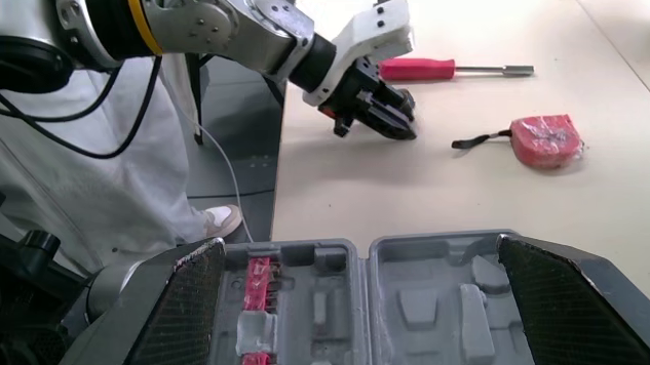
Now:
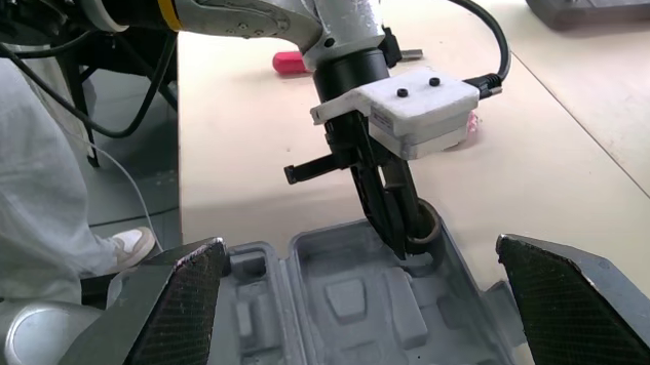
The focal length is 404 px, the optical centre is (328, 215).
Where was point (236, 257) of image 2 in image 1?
[320, 250]
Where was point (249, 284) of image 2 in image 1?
[328, 277]
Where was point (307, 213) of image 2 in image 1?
[391, 218]
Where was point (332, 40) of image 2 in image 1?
moved
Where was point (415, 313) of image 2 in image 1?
[485, 333]
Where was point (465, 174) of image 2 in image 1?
[560, 201]
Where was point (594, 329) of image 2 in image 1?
on the gripper
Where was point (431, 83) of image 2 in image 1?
moved
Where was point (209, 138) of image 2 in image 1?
[309, 135]
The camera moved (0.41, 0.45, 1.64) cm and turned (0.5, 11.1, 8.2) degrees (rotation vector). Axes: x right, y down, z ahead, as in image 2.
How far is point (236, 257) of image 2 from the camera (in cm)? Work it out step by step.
In image 1: (320, 250)
Lens distortion: small
Corrected for the turn = (320, 250) rotated by (-0.5, -11.1, -8.2) degrees = (246, 261)
Shift in x = 246 - 236 = 10 px
Pixels from centre = 246 - 328 = -82 px
Depth = (focal length * move right - pixels from centre * move ahead) / shift = (404 * 0.41 - (-82) * 1.64) / 10 = (165.64 - (-134.48)) / 10 = 300.12 / 10 = 30.0 cm
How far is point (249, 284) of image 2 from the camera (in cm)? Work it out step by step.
In image 1: (328, 277)
Lens distortion: small
Corrected for the turn = (328, 277) rotated by (-0.5, -11.1, -8.2) degrees = (258, 287)
Shift in x = 258 - 249 = 9 px, too small to triangulate
Depth: about 29.5 cm
